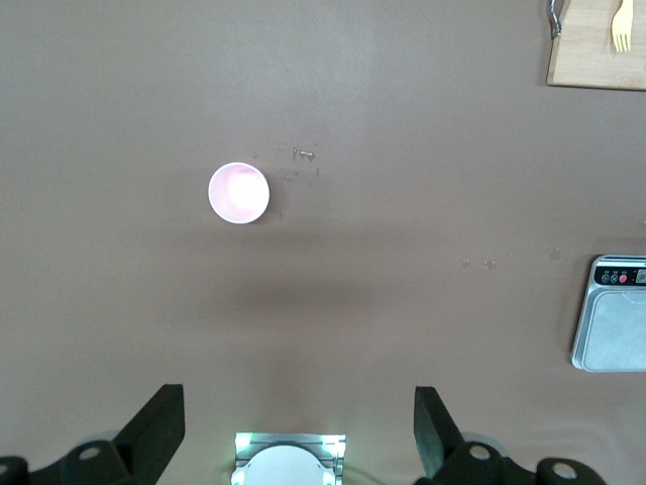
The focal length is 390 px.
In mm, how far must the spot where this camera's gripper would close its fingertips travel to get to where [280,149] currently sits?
446

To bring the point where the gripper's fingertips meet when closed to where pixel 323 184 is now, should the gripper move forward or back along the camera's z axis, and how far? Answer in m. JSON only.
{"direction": "forward", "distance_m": 0.410}

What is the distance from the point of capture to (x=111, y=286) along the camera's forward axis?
0.60 m

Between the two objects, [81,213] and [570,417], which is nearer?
[81,213]

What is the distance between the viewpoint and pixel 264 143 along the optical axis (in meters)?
0.56

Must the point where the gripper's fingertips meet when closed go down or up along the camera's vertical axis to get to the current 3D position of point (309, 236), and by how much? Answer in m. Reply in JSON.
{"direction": "up", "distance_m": 0.077}

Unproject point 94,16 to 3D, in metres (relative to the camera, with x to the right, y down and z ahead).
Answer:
(-0.299, -0.297, 0.500)

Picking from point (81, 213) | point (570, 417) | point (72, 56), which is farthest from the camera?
point (570, 417)

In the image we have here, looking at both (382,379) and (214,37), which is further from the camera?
(382,379)

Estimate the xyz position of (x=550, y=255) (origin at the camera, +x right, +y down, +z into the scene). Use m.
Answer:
(0.359, 0.013, 0.622)

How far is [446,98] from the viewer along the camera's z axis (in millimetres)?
548

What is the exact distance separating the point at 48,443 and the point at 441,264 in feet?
2.42

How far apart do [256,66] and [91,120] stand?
0.24 meters

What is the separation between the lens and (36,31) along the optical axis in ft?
1.65

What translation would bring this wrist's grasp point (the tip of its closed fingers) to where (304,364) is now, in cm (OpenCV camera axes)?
(-2.6, 13.4, 49.0)

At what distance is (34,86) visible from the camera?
0.52m

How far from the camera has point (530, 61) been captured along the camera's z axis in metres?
0.54

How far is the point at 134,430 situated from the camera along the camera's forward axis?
4.57 inches

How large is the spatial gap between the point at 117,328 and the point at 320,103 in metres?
0.47

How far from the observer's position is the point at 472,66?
53.8 cm

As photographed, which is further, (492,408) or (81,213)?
(492,408)

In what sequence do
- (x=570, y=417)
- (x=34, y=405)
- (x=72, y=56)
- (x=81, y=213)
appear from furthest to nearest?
1. (x=570, y=417)
2. (x=34, y=405)
3. (x=81, y=213)
4. (x=72, y=56)

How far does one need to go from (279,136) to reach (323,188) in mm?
96

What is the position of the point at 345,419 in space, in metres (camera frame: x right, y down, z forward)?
(0.035, 0.306, 0.689)

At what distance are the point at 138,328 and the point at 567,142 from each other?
718 mm

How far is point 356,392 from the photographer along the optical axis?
67.5cm

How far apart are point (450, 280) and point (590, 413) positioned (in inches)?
15.41
